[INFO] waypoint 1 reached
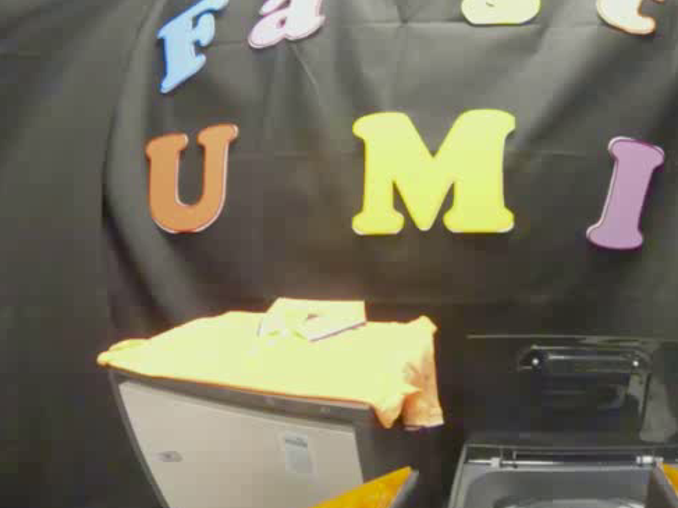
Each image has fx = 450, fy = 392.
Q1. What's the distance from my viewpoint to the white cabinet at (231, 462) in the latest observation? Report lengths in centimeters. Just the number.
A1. 45.7

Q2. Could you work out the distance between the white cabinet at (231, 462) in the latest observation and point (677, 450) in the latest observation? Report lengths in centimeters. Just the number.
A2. 63.8

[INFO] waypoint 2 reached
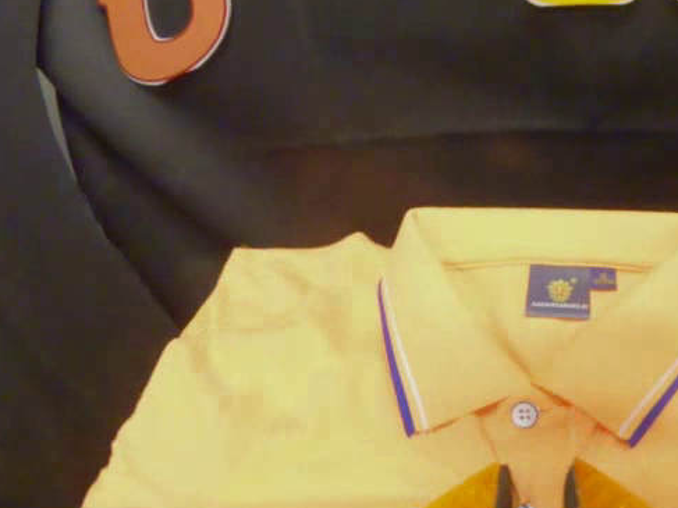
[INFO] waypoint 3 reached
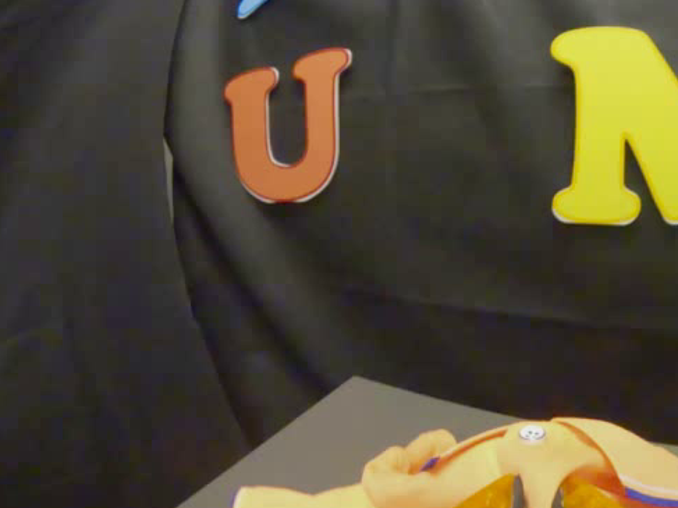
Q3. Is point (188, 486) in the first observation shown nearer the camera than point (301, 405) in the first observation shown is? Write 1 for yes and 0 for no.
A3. 0

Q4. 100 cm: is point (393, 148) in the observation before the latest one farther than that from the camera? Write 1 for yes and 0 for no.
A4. 0

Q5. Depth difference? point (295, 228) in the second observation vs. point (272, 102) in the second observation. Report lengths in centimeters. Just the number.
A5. 14.2

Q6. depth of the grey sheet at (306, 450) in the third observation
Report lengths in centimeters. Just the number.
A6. 33.9

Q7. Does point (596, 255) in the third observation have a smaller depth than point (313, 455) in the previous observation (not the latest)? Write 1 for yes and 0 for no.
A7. 0

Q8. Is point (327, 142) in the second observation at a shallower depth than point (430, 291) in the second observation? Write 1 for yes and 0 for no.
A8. 0

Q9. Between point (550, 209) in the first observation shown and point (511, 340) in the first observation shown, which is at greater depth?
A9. point (550, 209) in the first observation shown

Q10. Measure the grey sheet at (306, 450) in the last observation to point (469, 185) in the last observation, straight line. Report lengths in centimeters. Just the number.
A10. 44.3

